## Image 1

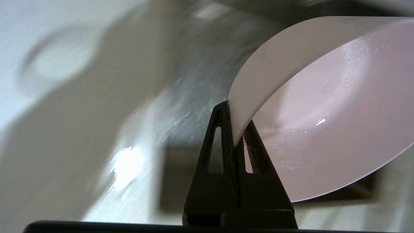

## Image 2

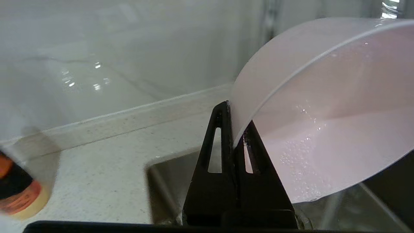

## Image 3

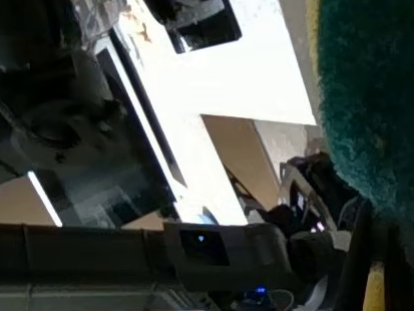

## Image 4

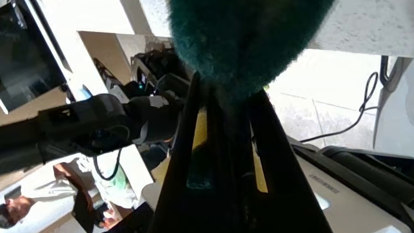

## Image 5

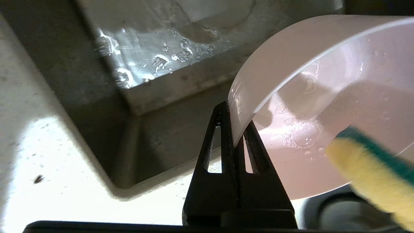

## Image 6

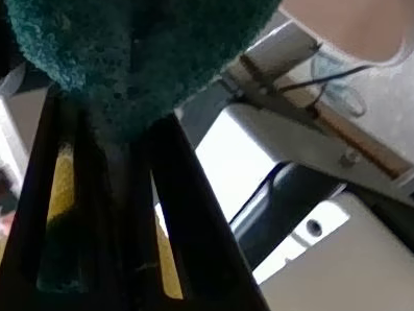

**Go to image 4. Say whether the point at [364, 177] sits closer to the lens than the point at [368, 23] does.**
nope

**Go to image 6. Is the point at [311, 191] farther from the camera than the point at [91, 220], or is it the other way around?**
point at [311, 191]

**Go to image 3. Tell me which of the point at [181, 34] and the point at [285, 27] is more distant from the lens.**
point at [181, 34]

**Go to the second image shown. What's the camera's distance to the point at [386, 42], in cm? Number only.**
11.3

